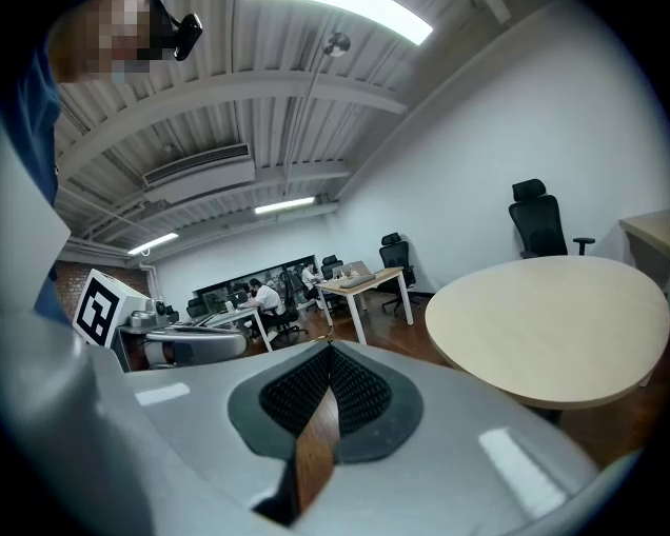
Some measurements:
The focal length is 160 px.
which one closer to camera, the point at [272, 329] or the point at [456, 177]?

The point at [456, 177]

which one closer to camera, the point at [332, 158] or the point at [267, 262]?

The point at [332, 158]

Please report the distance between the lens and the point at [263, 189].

2.78 m

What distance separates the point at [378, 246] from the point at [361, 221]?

0.64 m

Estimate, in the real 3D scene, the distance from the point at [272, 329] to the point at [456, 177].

3.09 m

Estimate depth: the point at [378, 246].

2.92 m

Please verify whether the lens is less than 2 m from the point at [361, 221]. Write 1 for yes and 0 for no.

0

